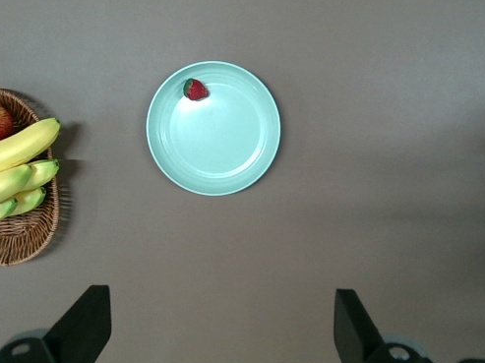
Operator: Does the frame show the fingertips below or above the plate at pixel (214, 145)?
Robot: Below.
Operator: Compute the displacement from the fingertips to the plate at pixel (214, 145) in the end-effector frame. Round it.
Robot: 0.04 metres to the left, 0.06 metres up, 0.42 metres forward.
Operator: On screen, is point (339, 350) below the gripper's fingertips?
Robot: Yes.
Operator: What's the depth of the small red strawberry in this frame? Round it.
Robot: 0.55 metres.
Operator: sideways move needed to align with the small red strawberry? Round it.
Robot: 0.06 metres to the left.
